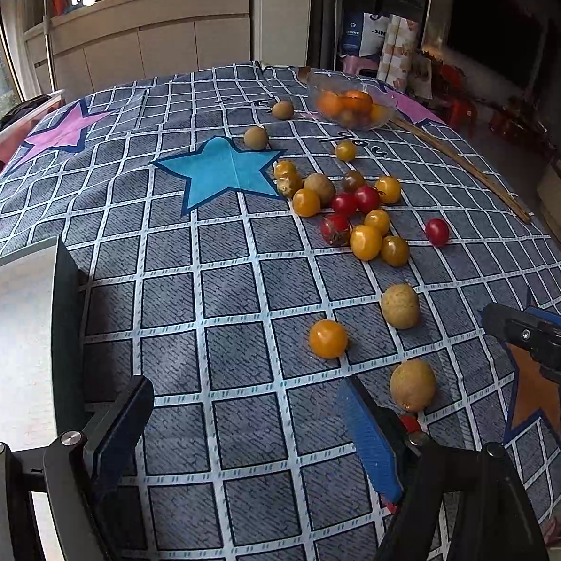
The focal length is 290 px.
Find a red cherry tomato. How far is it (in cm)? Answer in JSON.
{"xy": [436, 229], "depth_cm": 19.3}
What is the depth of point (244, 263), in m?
0.19
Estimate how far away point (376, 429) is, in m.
0.08
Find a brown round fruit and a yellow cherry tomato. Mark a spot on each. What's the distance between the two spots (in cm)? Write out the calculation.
Brown round fruit: pixel (412, 380), depth ≈ 12.7 cm
Yellow cherry tomato: pixel (329, 340), depth ≈ 14.7 cm
Gap across the image ≈ 4.6 cm
Depth gap = 14.7 - 12.7 = 2.0 cm
Total distance = √(gap across the image² + depth gap²) = √(4.6² + 2.0²) = 5.0 cm
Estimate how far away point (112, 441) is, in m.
0.07
